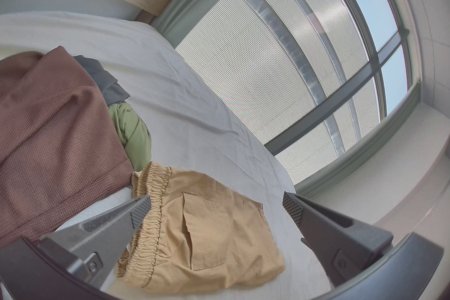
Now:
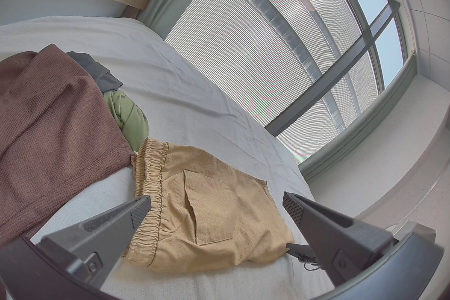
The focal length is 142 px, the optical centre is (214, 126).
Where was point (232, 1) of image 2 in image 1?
[245, 18]
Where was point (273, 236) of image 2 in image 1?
[264, 261]
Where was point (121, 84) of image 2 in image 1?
[127, 96]
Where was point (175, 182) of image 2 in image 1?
[174, 206]
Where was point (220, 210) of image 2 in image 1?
[216, 235]
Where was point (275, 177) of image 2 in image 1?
[271, 198]
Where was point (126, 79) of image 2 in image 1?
[134, 89]
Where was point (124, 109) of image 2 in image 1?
[129, 124]
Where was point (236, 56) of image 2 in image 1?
[243, 72]
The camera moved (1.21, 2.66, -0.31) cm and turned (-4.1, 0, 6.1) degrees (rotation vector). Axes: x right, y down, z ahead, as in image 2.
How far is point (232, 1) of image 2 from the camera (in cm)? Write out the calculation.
Match in image 1: (245, 18)
Lens distortion: too large to triangulate
Estimated depth ≈ 86.0 cm
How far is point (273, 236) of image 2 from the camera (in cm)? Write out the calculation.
Match in image 1: (264, 261)
Lens distortion: too large to triangulate
Estimated depth ≈ 26.5 cm
